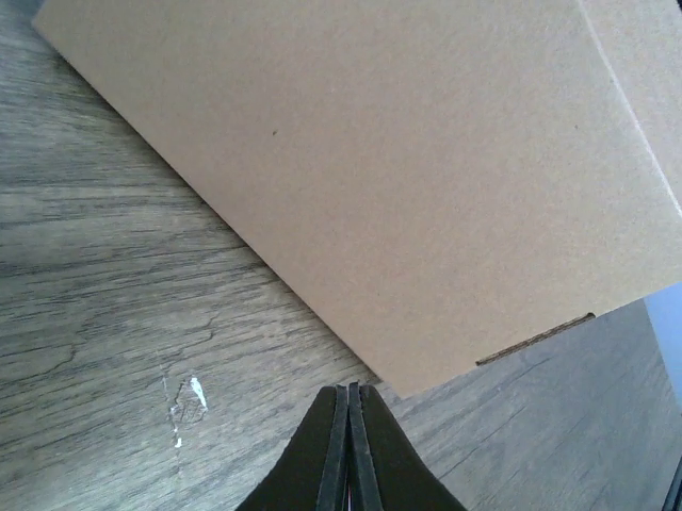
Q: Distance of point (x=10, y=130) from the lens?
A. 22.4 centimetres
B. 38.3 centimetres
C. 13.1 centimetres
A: C.
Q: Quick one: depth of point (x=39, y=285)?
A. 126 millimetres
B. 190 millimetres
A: A.
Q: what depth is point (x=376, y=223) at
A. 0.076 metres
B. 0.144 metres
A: B.
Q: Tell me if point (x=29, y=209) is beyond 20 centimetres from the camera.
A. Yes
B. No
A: B.
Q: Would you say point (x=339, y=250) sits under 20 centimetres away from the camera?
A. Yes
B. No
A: A.
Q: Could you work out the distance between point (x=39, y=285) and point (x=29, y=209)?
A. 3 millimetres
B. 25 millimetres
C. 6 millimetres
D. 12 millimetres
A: B.
